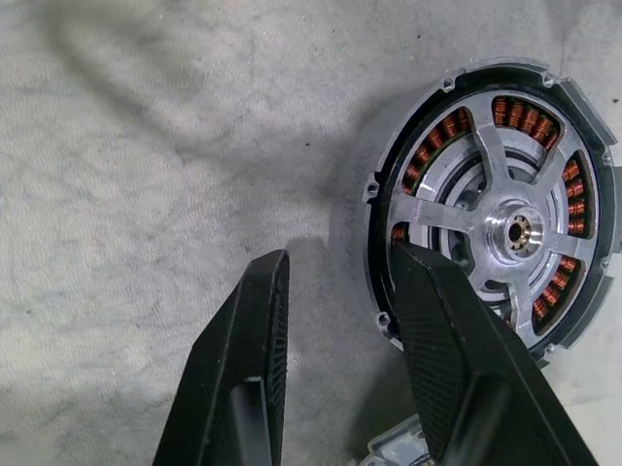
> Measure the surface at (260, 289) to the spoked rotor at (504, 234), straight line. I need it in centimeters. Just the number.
7.2
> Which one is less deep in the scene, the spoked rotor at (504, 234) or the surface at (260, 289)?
surface at (260, 289)
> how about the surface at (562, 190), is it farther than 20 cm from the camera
Nope.
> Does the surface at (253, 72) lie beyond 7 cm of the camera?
Yep.
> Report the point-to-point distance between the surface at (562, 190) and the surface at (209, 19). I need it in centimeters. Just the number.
12.1
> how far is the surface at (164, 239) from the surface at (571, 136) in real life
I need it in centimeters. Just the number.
12.9
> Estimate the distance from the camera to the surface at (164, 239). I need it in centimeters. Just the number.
11.2
